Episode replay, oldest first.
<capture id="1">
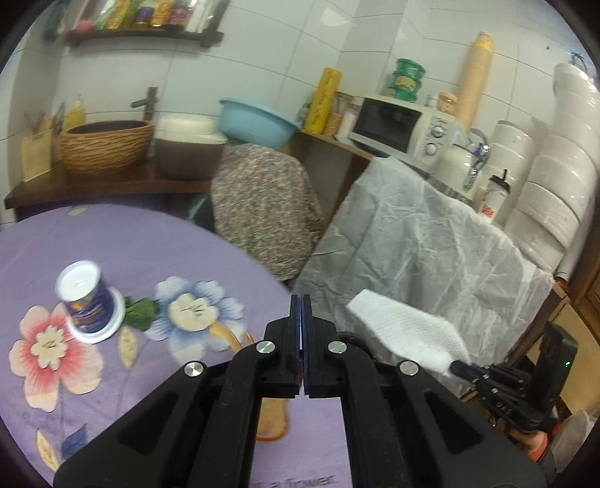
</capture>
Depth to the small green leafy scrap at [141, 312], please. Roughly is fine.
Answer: 0.23 metres
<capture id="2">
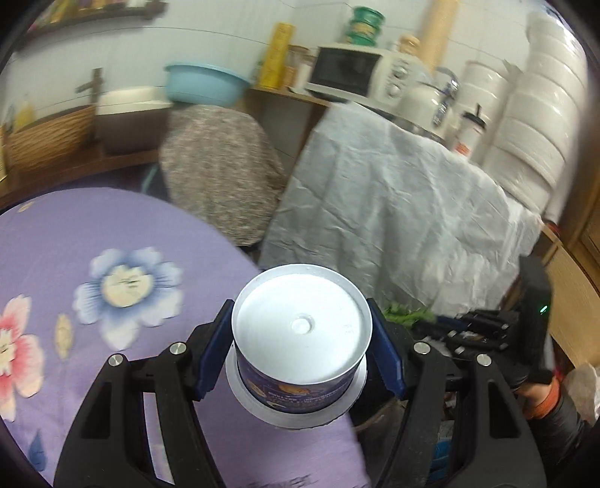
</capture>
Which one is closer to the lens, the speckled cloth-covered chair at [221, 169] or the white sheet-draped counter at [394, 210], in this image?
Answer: the white sheet-draped counter
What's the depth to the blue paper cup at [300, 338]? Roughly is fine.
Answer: 0.09 metres
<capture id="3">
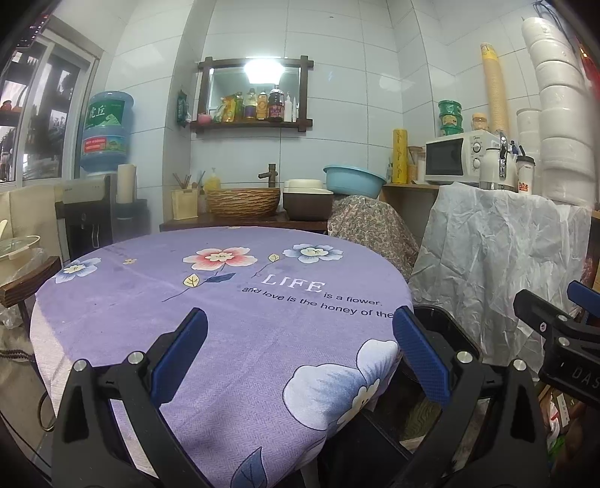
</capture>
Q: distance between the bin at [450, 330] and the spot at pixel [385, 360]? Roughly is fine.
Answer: 0.46 metres
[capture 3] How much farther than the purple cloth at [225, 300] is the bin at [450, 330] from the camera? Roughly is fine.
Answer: 0.19 metres
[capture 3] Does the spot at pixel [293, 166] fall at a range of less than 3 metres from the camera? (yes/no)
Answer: yes
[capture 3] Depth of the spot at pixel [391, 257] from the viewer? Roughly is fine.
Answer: 1.07 metres
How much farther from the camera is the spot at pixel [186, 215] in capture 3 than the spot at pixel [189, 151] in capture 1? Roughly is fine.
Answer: 0.55 metres
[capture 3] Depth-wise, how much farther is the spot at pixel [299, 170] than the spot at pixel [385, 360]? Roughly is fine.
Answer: 1.24 metres
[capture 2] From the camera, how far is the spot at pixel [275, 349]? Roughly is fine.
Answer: 0.09 metres
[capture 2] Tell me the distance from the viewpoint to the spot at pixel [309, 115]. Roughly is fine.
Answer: 0.95 metres
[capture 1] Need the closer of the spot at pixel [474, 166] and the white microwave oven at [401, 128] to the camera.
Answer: the spot at pixel [474, 166]
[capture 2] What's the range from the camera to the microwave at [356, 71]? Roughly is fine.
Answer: 0.66 metres
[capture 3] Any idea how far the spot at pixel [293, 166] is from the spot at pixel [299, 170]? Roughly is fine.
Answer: 0.05 metres
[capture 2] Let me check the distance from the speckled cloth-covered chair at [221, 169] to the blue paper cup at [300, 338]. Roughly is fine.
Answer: 0.74 metres
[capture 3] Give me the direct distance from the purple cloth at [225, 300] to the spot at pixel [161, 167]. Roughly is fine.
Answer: 0.97 metres
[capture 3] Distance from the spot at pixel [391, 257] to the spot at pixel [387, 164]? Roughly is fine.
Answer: 0.78 metres
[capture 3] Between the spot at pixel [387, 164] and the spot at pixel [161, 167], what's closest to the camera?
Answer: the spot at pixel [161, 167]
